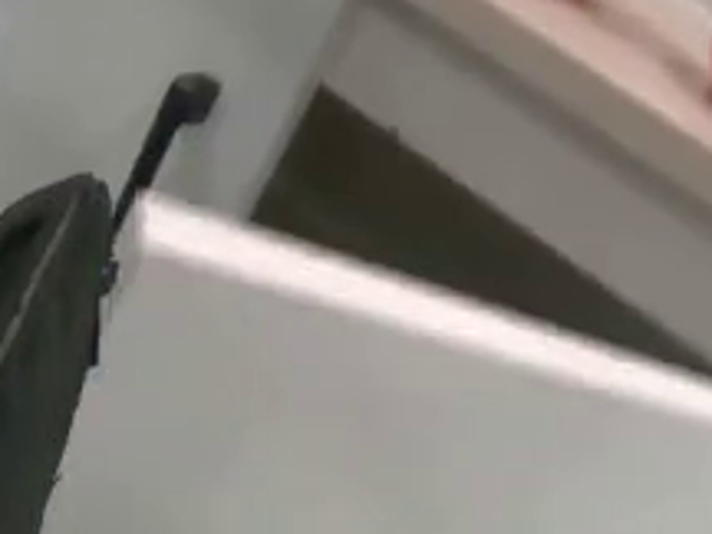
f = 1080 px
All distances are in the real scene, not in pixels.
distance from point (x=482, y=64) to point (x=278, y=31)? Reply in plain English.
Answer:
Around 91 mm.
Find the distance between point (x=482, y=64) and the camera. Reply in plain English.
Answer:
It's about 401 mm away.
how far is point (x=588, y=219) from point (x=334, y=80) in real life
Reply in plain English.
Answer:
Best guess: 117 mm.
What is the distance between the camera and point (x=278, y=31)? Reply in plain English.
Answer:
Roughly 441 mm.
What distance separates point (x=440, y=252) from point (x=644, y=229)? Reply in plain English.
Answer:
I'd say 89 mm.
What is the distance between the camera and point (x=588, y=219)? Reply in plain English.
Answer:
398 mm, roughly.
